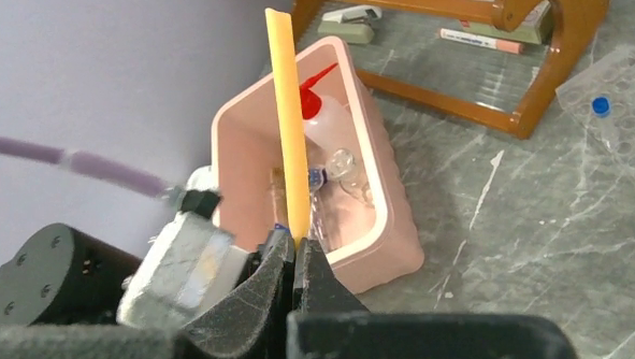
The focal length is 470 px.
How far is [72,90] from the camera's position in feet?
2.267

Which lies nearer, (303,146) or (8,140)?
(303,146)

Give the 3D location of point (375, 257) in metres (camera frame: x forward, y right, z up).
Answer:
(0.458, 0.057, -0.077)

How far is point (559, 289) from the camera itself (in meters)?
0.438

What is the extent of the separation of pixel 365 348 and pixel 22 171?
0.764 meters

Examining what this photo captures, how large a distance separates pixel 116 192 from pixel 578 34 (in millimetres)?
692

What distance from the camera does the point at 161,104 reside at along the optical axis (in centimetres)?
79.4

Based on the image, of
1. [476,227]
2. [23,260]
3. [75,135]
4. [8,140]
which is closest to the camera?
[23,260]

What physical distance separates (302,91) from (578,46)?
0.310 meters

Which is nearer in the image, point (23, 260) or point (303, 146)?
point (303, 146)

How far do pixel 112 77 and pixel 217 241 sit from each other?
0.636 m

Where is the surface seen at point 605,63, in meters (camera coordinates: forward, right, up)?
(0.465, 0.289, 0.116)

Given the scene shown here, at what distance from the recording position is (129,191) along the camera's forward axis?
30.90 inches

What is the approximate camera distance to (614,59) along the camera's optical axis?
46.2 centimetres

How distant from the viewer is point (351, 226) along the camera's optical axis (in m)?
0.607

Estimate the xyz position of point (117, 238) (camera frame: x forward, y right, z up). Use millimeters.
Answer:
(786, -338, -99)

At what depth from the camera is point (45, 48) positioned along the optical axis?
0.656m

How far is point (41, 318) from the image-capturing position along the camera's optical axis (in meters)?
0.213

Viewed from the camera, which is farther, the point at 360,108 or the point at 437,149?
the point at 437,149

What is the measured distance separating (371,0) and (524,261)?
1.072 ft

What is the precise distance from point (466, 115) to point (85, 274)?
45.5 cm

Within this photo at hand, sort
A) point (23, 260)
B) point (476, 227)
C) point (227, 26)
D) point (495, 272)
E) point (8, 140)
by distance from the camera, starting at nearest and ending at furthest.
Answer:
point (23, 260)
point (495, 272)
point (476, 227)
point (8, 140)
point (227, 26)

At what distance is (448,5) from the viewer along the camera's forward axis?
0.456m
